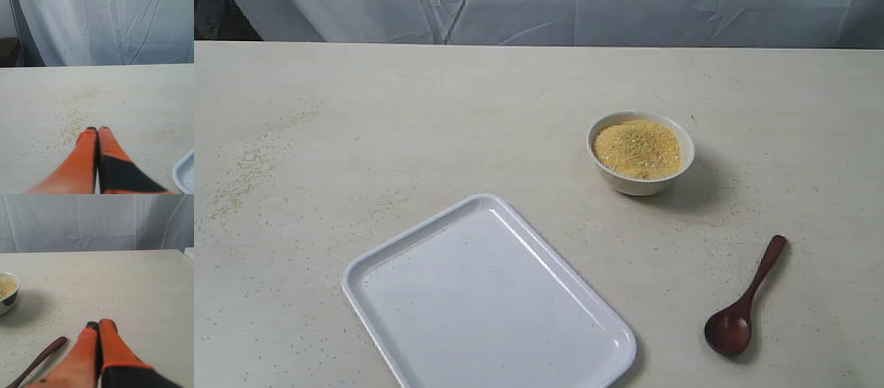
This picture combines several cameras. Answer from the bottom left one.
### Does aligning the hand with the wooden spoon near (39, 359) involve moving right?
no

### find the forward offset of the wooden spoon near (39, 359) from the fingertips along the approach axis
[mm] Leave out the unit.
142

